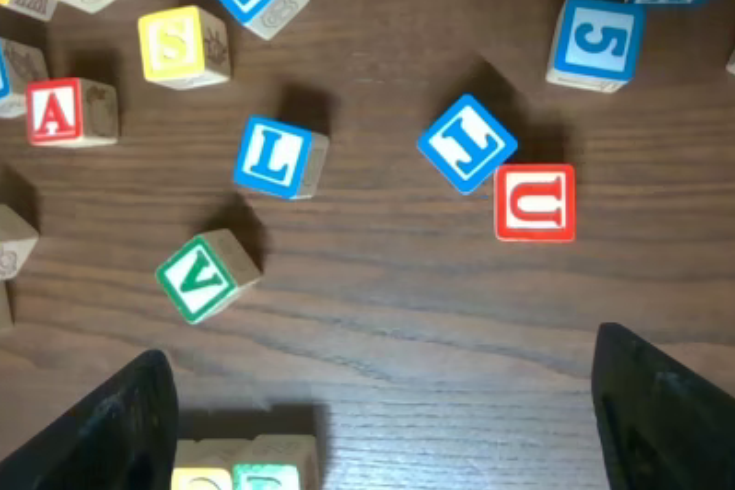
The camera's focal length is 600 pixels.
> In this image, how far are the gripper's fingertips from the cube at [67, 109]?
9.4 inches
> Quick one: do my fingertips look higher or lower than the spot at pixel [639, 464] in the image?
higher
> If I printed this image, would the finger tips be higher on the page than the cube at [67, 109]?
no
